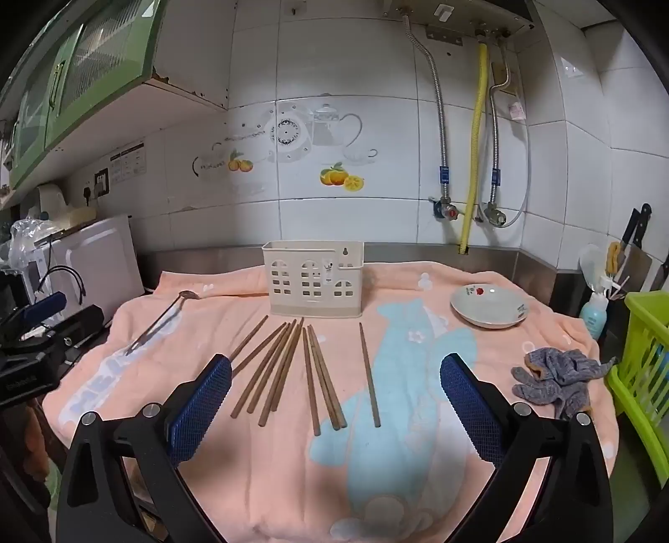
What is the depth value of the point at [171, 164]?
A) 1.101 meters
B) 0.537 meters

B

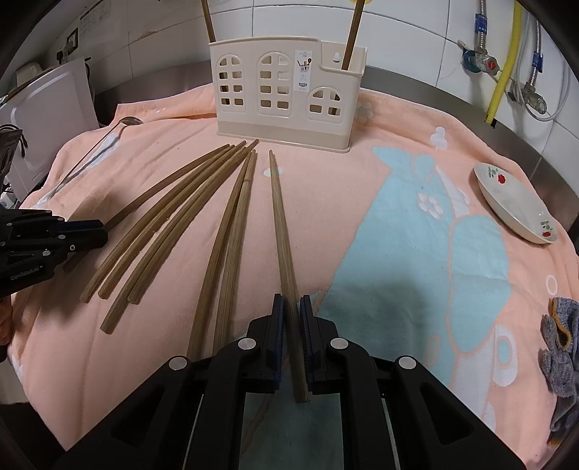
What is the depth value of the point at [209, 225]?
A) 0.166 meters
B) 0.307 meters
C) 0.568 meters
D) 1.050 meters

A

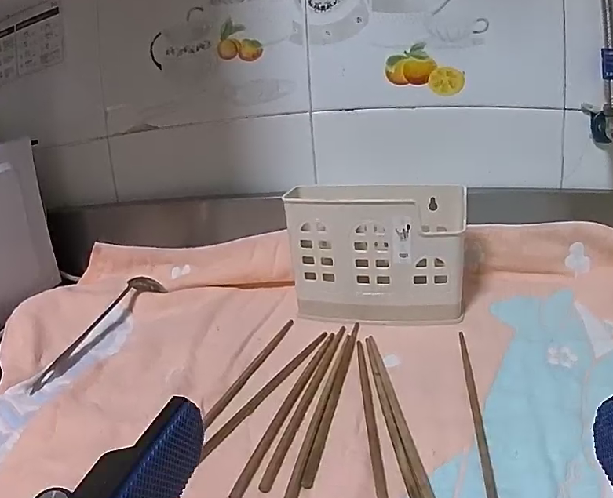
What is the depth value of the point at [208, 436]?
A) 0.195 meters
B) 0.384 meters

B

